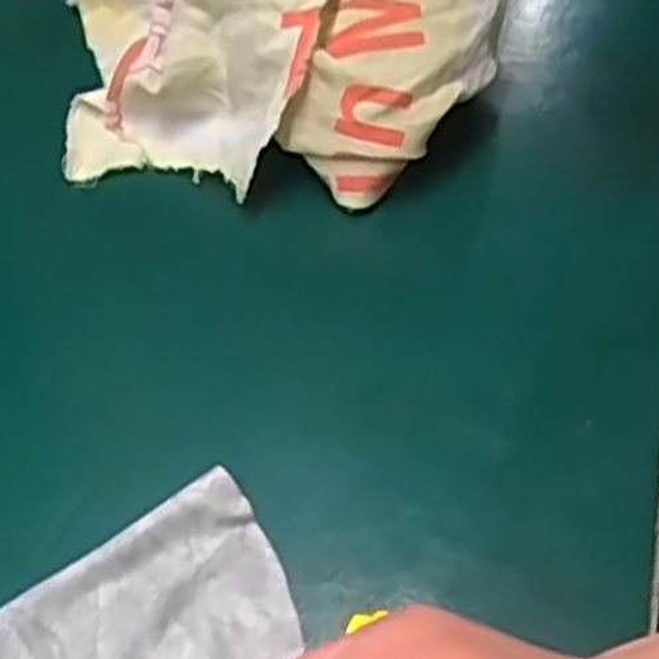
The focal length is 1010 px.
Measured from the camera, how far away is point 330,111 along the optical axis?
370 mm

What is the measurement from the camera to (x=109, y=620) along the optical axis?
26.5cm

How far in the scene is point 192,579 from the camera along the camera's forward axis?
0.897 ft

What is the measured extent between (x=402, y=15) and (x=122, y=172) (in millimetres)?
124

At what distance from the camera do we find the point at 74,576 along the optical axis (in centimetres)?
27.0

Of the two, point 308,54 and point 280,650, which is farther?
point 308,54

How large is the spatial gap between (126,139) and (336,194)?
96 mm

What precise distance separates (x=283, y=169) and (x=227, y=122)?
1.19 inches

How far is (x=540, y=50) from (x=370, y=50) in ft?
0.365

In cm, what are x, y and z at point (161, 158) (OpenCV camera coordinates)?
(-6.8, -6.8, 40.3)

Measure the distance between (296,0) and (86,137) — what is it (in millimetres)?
110

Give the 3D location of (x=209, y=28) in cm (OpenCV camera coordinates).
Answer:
(-4.6, -11.6, 39.1)

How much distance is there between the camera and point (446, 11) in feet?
1.243

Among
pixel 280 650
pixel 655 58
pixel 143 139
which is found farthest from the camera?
pixel 655 58

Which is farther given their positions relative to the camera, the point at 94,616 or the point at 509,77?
the point at 509,77

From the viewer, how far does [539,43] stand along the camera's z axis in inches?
17.72

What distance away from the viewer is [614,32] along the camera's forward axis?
468mm

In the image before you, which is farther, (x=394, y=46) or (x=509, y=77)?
(x=509, y=77)

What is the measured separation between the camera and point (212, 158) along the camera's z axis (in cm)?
38.8

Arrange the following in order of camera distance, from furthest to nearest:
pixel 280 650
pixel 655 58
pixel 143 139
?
pixel 655 58 → pixel 143 139 → pixel 280 650

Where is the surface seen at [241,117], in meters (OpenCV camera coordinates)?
(-0.034, -0.081, 0.389)

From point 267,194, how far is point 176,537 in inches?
6.39

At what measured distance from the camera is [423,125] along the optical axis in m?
0.365
